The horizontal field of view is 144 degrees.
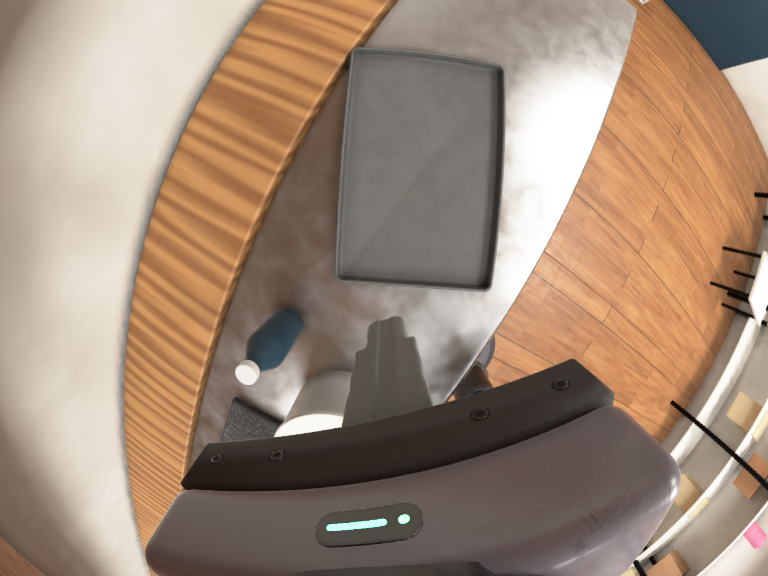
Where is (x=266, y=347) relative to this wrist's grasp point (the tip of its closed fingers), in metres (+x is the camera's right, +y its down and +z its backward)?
(-0.186, 0.063, -0.260)

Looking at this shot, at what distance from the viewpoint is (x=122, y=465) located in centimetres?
73.2

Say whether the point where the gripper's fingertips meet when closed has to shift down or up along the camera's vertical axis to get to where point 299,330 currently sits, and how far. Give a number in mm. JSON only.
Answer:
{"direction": "down", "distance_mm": 52}

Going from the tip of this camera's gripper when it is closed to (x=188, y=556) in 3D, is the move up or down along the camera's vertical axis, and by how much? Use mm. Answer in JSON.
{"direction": "down", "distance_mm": 23}

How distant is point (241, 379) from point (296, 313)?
21.2cm

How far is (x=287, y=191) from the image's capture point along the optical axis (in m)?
0.543

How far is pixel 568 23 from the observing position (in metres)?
0.433

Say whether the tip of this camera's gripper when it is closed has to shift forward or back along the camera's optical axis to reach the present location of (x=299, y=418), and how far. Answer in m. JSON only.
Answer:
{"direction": "forward", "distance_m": 0.284}

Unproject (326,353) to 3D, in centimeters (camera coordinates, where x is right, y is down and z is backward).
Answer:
(-12.1, 13.7, -62.2)

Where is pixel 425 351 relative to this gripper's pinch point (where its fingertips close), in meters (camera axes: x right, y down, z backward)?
(0.082, 0.103, -0.437)

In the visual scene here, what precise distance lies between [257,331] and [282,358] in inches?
2.39

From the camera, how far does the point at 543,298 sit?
1.549m

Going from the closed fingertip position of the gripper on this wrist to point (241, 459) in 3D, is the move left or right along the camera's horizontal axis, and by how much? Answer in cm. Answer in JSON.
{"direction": "left", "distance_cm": 4.2}

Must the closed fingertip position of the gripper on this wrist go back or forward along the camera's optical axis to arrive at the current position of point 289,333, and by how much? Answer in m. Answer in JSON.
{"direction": "forward", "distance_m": 0.331}

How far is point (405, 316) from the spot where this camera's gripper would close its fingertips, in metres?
0.422

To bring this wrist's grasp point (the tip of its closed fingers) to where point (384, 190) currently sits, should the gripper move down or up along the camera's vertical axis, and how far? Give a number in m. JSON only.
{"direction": "up", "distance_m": 0.208}

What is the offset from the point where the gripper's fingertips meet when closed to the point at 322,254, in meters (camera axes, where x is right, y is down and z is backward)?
(-0.121, -0.094, -0.389)

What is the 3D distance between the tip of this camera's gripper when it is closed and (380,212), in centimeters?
40.2

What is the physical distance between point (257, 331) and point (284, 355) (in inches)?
2.35

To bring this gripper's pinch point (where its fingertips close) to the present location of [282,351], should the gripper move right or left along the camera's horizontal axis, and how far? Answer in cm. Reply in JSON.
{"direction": "left", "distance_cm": 16.8}
